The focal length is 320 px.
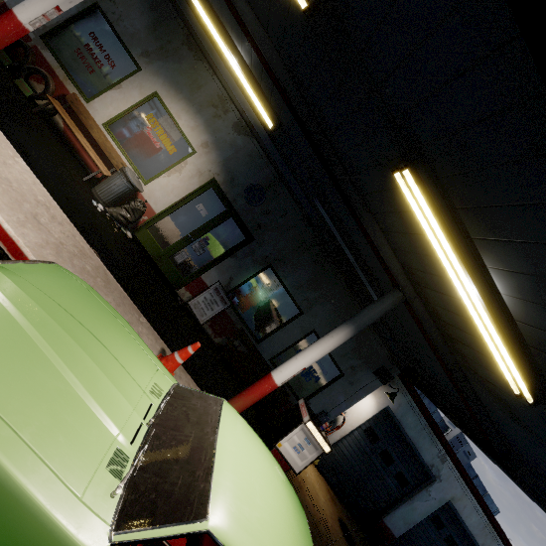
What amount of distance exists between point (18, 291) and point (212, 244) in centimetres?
633

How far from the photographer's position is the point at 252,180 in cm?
839

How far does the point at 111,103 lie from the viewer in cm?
782

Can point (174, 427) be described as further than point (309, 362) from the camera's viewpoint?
No

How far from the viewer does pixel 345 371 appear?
9.50 metres

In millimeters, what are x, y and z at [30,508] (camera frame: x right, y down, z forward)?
(-1190, 1158, 1679)

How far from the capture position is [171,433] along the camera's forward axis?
8.86 feet

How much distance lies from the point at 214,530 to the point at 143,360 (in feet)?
5.50

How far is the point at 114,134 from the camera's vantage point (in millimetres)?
7995

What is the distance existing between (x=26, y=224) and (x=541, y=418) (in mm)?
6968

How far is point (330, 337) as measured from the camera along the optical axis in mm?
5190

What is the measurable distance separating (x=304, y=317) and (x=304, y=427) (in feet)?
13.6

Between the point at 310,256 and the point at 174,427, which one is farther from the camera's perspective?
the point at 310,256

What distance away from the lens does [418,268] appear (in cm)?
450

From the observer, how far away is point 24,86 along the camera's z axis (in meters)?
7.17

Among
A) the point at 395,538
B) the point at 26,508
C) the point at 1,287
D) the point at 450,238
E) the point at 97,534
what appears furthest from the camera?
the point at 395,538

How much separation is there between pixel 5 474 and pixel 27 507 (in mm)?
201

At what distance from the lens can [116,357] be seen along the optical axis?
114 inches

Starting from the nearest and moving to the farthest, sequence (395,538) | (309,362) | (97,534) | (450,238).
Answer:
1. (97,534)
2. (450,238)
3. (309,362)
4. (395,538)

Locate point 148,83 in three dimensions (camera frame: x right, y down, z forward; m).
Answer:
(-3.06, -4.70, 7.81)

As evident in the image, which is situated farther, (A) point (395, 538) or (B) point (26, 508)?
(A) point (395, 538)

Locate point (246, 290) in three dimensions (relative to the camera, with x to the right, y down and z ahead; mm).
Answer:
(-704, 465, 8909)

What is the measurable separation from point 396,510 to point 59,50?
56.4ft
